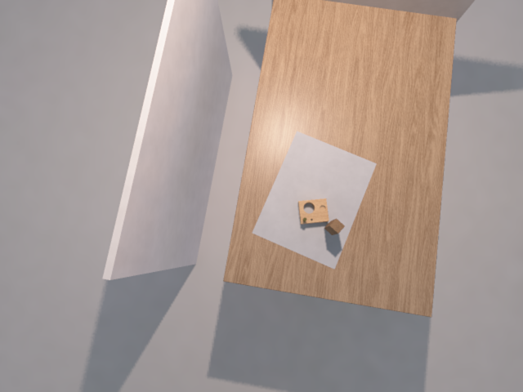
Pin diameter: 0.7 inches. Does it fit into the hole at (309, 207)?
Yep.
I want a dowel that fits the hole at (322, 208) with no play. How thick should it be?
0.9 inches.
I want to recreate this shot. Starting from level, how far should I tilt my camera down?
81 degrees.
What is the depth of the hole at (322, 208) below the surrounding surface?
0.2 inches.
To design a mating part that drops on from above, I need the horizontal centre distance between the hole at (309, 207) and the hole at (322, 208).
1.8 inches.
